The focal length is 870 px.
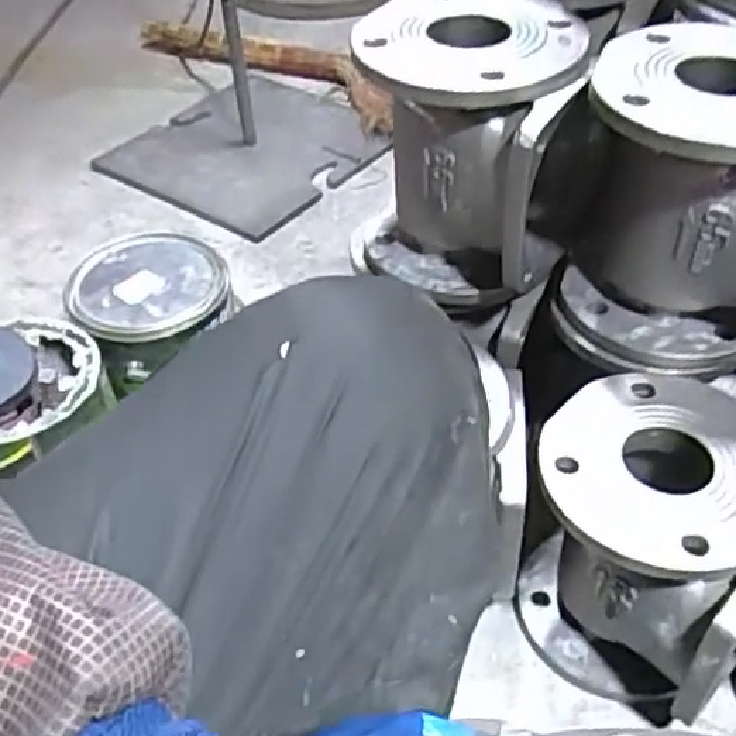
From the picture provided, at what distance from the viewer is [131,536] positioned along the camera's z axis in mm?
304

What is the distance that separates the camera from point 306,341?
322mm

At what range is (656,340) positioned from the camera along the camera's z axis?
26.34 inches

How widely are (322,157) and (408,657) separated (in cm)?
100.7

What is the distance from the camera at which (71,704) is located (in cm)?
21.1

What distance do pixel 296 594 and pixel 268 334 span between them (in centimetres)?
9.7

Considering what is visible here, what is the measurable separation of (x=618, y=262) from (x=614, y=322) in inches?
1.82

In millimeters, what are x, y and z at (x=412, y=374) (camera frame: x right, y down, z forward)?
(17, 2, 329)

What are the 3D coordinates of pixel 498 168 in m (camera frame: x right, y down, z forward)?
(0.095, -0.144, 0.633)

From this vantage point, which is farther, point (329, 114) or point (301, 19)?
point (301, 19)

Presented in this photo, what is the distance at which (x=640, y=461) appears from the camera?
2.196ft

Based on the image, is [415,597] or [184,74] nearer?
[415,597]

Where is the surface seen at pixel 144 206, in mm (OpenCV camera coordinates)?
(-311, -224, 1231)

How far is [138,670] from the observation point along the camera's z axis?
9.03 inches

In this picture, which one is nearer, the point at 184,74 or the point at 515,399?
the point at 515,399

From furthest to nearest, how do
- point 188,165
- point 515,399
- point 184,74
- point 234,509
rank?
point 184,74, point 188,165, point 515,399, point 234,509

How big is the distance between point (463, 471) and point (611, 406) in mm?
347

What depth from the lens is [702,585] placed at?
56.6 centimetres

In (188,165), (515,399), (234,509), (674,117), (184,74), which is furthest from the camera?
(184,74)

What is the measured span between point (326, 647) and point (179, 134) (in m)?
1.111

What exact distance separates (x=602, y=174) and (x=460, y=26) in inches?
6.38

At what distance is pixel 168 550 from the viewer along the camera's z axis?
11.88 inches

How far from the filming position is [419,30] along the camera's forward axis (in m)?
0.651
